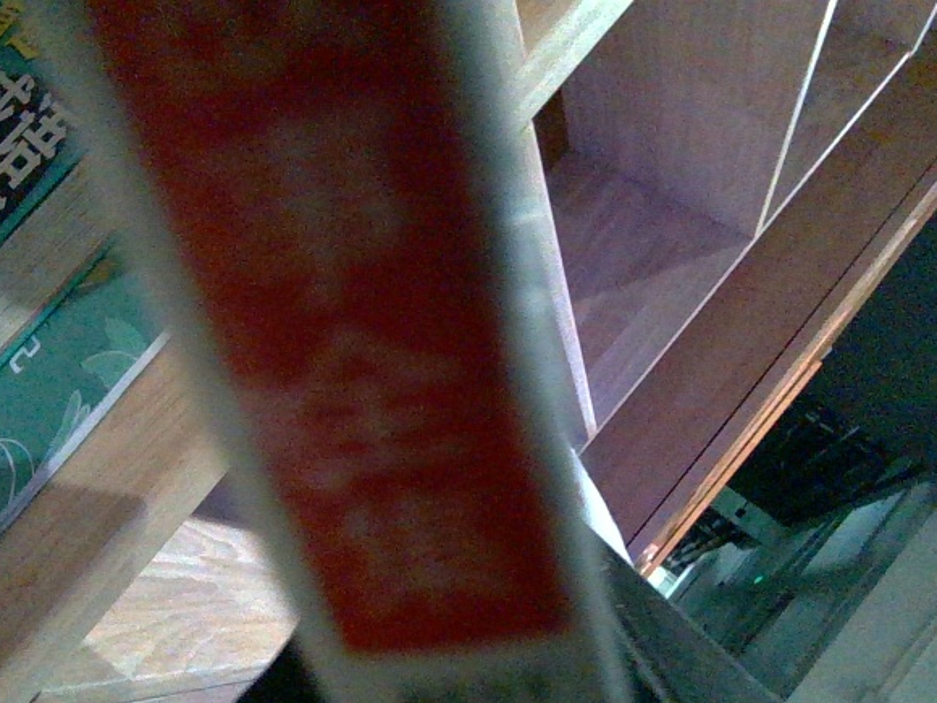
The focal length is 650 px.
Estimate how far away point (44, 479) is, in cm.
26.2
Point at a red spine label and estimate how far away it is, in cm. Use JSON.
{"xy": [302, 149], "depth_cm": 4.5}
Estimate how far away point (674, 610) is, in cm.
7.8
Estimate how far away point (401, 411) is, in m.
0.051
